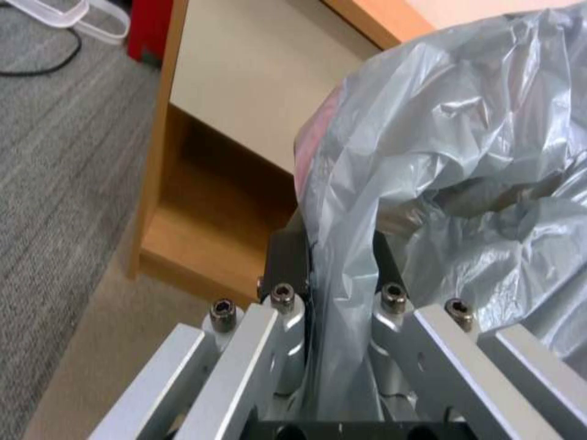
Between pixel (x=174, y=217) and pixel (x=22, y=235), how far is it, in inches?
8.5
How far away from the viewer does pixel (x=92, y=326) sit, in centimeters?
42.6
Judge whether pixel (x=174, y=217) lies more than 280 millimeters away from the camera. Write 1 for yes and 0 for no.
1
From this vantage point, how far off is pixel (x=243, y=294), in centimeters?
50.5
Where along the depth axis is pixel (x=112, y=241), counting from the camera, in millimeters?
505
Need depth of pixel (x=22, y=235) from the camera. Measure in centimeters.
44.3
